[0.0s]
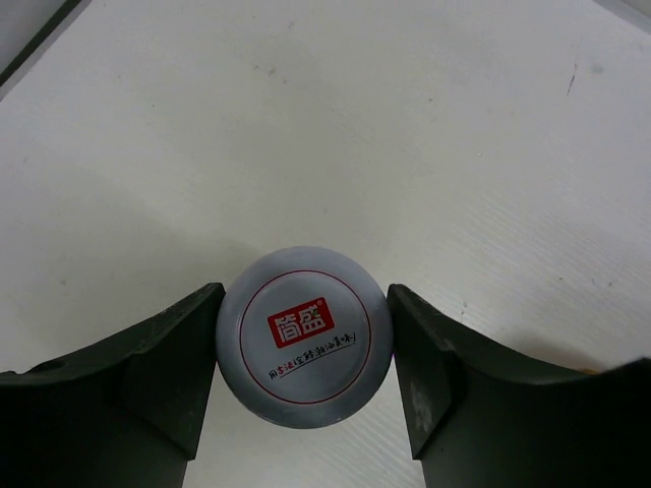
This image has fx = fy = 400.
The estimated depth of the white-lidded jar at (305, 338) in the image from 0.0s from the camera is 0.132 m.
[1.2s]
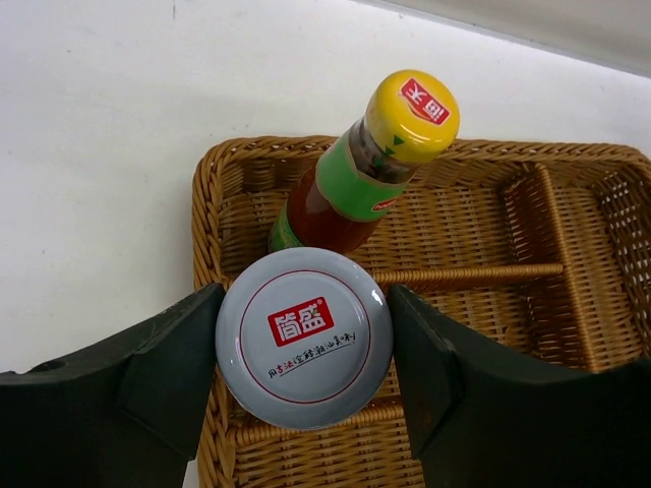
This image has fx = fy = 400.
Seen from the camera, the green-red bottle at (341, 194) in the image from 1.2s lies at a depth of 0.179 m.
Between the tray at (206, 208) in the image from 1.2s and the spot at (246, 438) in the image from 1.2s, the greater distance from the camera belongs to the tray at (206, 208) in the image from 1.2s.
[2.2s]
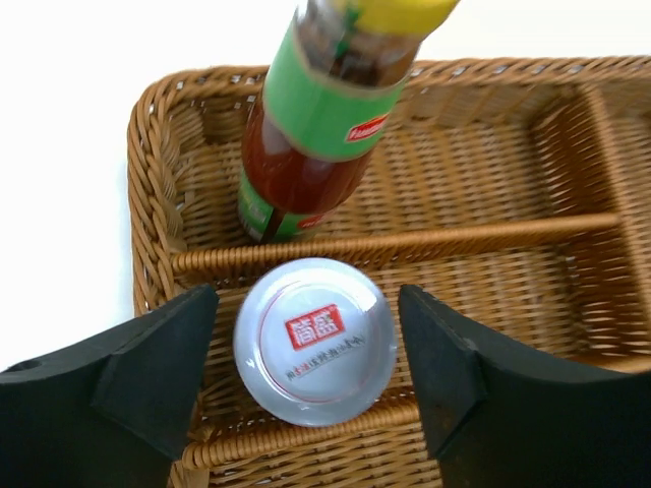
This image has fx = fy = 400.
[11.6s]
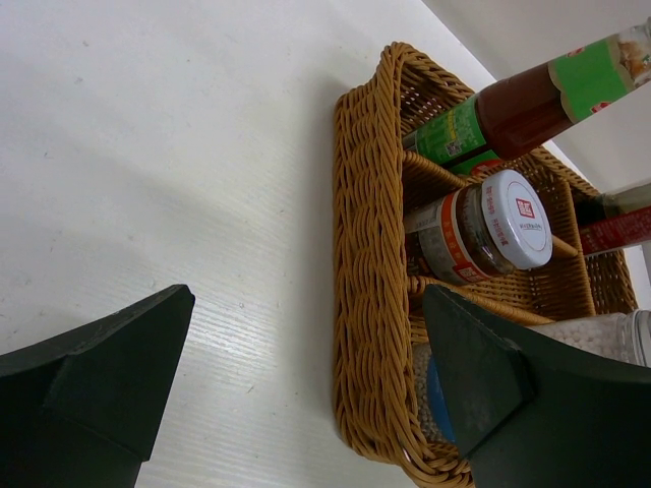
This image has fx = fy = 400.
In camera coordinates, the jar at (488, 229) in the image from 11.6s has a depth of 0.226 m.
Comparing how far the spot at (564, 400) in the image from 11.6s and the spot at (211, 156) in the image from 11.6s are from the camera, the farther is the spot at (211, 156) in the image from 11.6s.
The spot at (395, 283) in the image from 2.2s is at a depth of 0.257 m.
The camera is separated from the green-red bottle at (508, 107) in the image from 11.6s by 0.249 m.
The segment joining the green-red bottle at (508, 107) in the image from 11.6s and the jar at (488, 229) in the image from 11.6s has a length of 0.085 m.
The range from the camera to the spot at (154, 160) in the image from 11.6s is 0.215 m.
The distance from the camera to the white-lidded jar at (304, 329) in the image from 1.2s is 0.130 m.
